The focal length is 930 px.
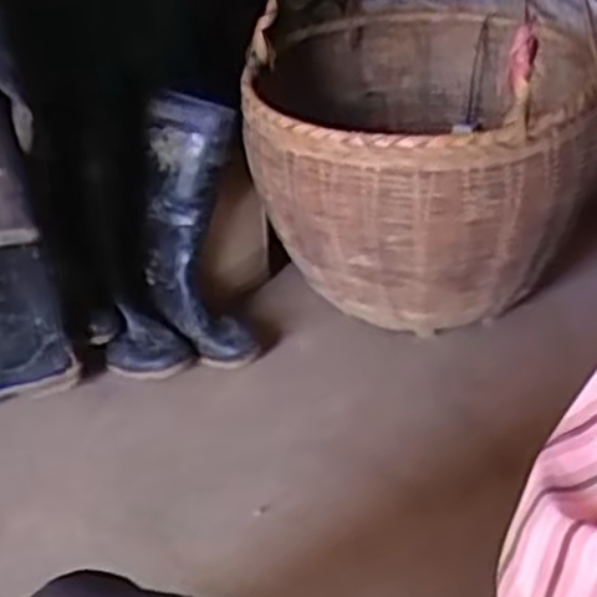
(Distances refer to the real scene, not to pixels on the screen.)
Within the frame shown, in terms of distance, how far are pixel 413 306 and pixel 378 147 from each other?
0.941 ft

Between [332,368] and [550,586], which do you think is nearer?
[550,586]

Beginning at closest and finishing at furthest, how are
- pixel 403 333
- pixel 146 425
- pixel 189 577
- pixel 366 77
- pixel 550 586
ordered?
pixel 550 586, pixel 189 577, pixel 146 425, pixel 403 333, pixel 366 77

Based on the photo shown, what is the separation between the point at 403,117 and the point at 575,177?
51.5 centimetres

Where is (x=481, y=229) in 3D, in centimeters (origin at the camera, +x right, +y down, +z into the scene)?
(26.0, -9.7, 132.0)

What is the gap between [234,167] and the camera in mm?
1520

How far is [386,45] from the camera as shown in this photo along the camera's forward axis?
1.788 m

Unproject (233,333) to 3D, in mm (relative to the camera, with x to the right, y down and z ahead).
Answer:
(-103, 58, 1505)

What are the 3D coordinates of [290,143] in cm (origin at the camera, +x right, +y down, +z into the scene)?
(-0.9, -21.3, 133.4)

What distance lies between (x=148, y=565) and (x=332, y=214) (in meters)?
0.543

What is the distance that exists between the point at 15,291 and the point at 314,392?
1.476ft

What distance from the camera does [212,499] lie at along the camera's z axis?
123.5 centimetres

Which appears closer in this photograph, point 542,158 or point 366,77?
point 542,158

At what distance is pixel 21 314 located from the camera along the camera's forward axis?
1349 mm

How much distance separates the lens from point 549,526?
0.363 m

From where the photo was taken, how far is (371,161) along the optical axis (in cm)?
127.7

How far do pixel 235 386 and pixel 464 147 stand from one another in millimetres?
501

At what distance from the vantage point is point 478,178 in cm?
128.4

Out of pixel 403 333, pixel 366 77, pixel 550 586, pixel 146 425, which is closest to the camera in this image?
pixel 550 586

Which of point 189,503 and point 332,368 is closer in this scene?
point 189,503

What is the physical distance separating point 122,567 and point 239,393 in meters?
0.369

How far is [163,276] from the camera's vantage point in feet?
5.014

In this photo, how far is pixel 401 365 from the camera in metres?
1.493
